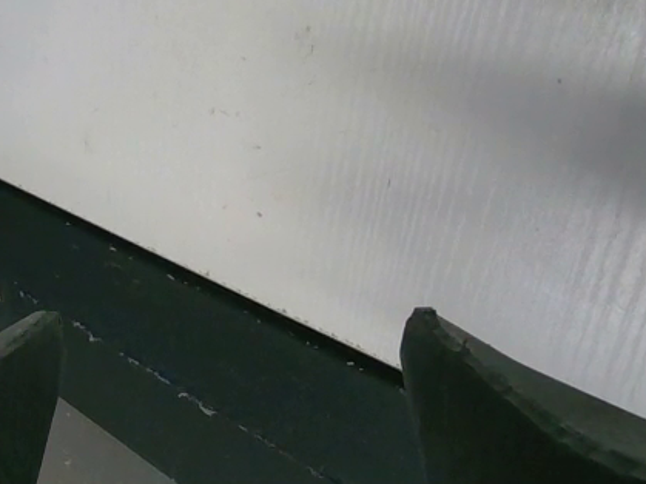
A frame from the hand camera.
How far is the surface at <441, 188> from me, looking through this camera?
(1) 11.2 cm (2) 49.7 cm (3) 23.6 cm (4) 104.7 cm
3
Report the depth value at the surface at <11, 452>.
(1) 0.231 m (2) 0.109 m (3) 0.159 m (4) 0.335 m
2
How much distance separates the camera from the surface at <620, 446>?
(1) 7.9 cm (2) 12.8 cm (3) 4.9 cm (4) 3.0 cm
1
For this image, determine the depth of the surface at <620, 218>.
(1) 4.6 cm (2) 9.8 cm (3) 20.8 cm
3
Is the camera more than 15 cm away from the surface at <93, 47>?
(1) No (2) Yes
2
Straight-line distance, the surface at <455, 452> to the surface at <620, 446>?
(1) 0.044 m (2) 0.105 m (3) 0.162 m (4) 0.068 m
1
